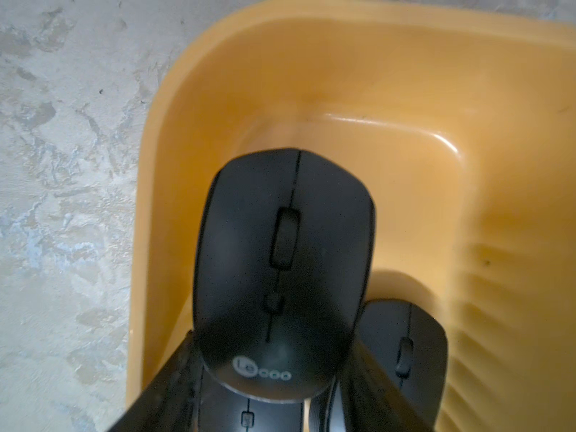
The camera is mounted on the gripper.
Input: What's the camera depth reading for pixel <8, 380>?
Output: 15.1cm
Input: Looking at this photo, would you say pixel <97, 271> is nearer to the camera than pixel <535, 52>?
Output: no
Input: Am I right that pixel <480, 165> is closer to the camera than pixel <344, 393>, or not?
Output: no
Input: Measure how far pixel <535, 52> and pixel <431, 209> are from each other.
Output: 7.3cm
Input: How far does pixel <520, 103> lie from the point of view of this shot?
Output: 9.4cm
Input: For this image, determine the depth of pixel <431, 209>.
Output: 13.4cm
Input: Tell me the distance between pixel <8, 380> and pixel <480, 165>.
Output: 31.0cm
